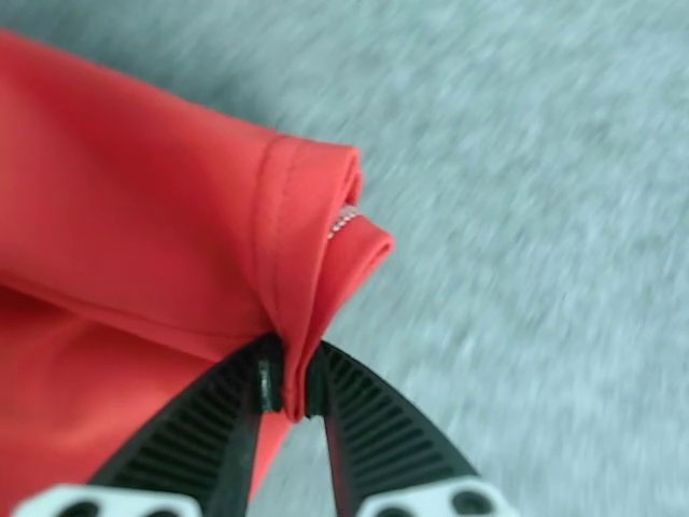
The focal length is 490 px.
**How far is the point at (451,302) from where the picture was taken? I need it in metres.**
That's 0.192 metres.

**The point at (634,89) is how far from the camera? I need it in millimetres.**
Roughly 205 millimetres.

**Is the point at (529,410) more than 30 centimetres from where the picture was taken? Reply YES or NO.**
NO.

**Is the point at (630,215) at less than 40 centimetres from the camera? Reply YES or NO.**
YES.

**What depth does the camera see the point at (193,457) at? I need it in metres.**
Its depth is about 0.086 metres.

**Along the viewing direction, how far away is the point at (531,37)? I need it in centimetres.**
20.3 centimetres, roughly.

